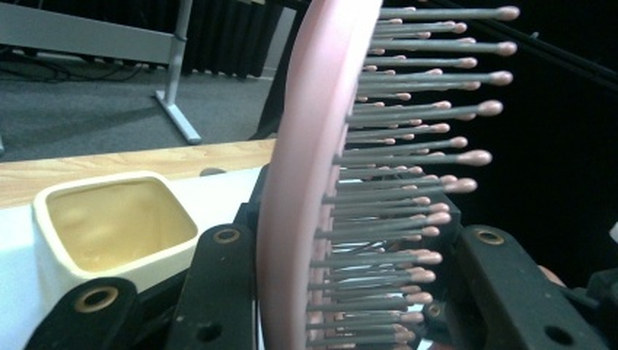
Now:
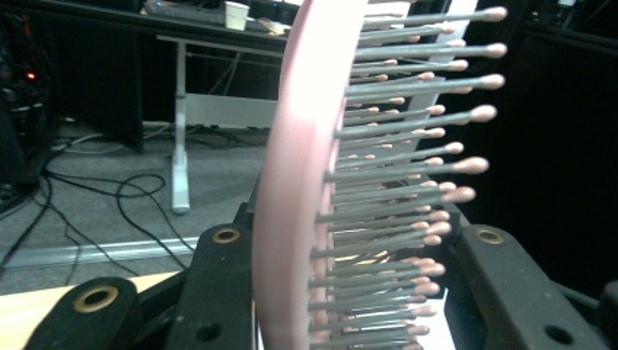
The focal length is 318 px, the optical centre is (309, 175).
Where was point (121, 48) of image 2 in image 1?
out of view
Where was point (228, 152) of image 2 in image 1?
[56, 86]
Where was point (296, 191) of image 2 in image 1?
moved
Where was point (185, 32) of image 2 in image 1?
out of view
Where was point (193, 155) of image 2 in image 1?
[1, 87]
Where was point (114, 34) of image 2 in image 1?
out of view
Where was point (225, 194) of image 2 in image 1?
[57, 134]
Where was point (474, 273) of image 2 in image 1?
on the gripper
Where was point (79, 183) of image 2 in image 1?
out of view
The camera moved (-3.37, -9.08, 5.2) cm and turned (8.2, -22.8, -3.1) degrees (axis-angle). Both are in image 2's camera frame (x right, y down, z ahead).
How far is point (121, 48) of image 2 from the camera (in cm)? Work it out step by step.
Same point in image 1: out of view, so can't triangulate
Depth ≈ 125.2 cm
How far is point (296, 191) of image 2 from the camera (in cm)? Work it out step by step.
Same point in image 1: it moved, so can't triangulate
Depth ≈ 5.4 cm
